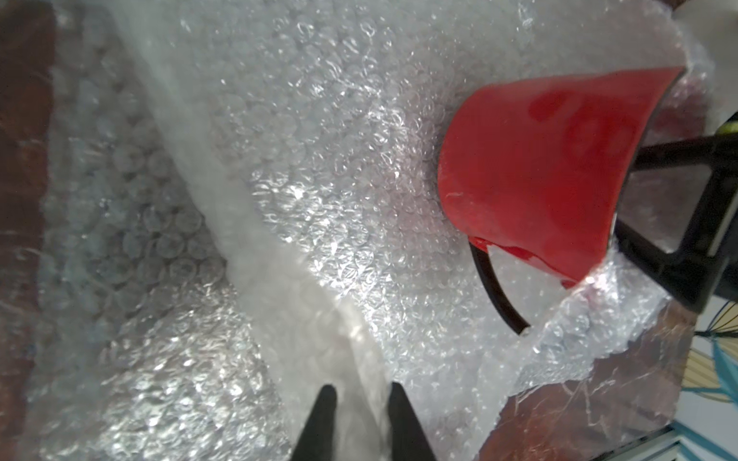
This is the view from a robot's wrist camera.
The real-world distance between point 262,183 and the all-red mug near 535,165 is approximately 0.11 m.
Of point 438,366 and point 246,154, the shallower in depth is point 246,154.
In camera coordinates, point 321,60 has a depth of 0.13 m.
In terms of distance to the camera, between the all-red mug near 535,165 and point 362,127 the larger belongs to point 362,127.
